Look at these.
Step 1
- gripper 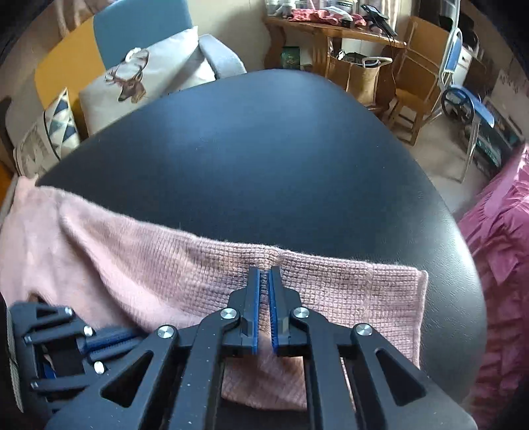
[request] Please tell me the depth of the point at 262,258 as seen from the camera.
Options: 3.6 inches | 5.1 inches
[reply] 5.1 inches
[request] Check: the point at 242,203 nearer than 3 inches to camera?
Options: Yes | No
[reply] No
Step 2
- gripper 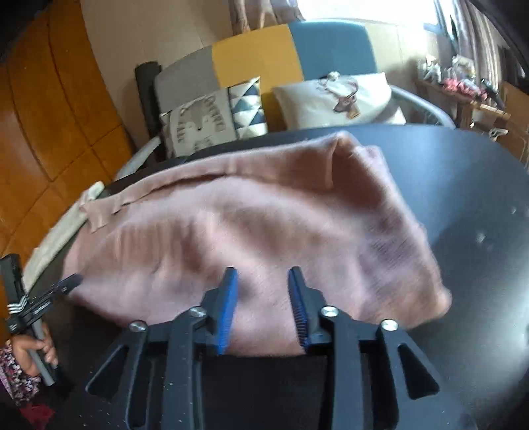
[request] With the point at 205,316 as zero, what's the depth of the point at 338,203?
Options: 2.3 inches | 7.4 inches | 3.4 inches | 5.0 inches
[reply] 5.0 inches
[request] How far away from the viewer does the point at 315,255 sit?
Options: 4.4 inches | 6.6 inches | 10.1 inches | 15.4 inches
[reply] 6.6 inches
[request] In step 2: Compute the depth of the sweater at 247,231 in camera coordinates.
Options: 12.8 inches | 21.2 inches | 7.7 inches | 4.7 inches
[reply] 7.7 inches
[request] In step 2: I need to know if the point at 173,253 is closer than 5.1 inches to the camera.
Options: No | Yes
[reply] No
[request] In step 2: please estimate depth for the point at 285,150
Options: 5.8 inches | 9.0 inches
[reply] 9.0 inches
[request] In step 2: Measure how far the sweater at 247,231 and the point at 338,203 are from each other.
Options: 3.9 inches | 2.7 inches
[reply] 3.9 inches
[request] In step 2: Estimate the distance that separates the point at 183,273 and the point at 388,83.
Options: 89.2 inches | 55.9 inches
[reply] 55.9 inches
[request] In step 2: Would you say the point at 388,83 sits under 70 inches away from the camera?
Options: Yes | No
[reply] Yes
